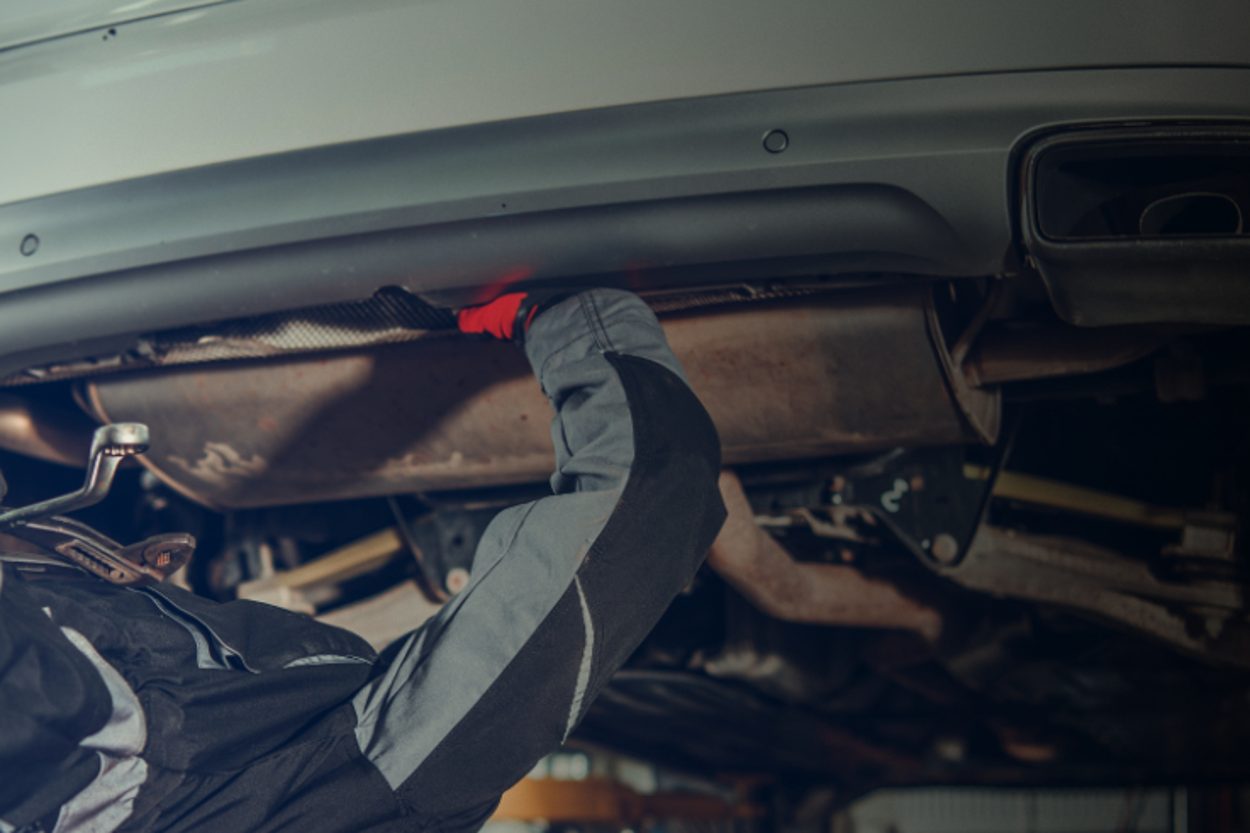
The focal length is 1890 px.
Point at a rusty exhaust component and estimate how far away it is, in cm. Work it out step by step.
Location: (511, 418)
Endpoints: (89, 409), (991, 394)
Span in pixels = √((991 - 89)² + (409 - 394)²) = 902 px
Real span ≈ 66.2 cm
Distance = focal length · real span / span in pixels = 1890 · 66.2 / 902 = 138.7 cm
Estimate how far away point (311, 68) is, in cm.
115.5
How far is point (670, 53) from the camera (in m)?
1.110
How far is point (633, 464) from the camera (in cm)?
113.6
